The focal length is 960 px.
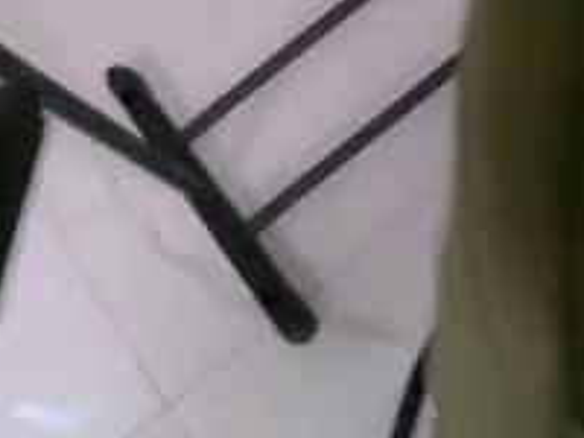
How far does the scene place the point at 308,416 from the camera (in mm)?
1034

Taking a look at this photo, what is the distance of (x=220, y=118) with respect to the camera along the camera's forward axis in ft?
3.746

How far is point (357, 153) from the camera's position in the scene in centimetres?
108.4

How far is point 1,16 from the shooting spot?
126.5 centimetres

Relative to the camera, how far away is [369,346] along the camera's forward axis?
1.034m

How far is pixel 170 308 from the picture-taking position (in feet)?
3.630

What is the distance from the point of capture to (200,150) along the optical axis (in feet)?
3.749

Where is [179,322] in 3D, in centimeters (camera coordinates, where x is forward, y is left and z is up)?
(109.8, 12.6, -11.6)

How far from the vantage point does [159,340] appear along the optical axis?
3.609ft

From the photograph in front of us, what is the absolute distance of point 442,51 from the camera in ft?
3.542

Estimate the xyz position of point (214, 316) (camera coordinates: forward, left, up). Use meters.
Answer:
(1.089, 0.085, -0.109)
